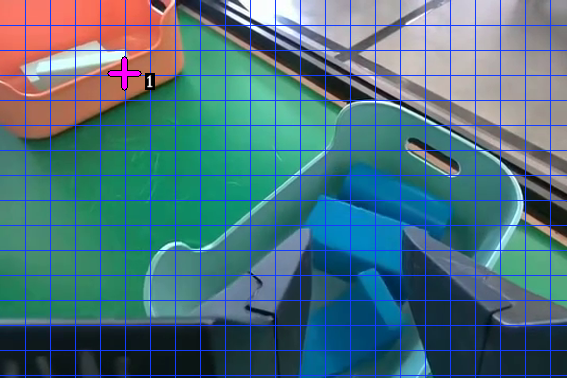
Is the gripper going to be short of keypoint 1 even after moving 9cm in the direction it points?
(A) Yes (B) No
(A) Yes
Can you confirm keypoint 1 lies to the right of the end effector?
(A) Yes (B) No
(B) No
